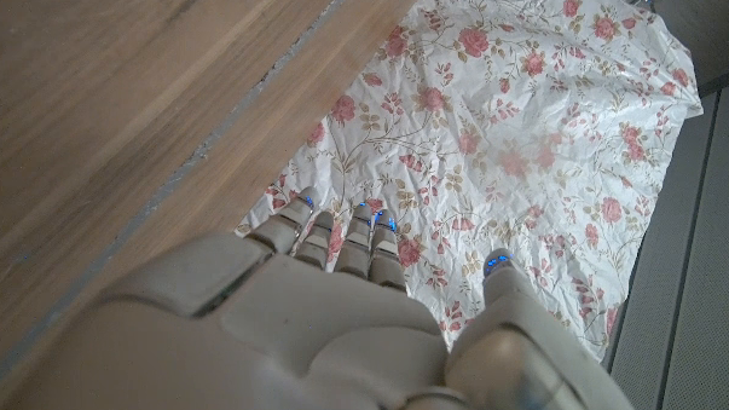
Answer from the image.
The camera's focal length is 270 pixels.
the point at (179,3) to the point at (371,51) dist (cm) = 51
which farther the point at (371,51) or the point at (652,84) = point at (652,84)
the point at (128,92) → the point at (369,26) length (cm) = 44
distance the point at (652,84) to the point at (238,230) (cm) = 122
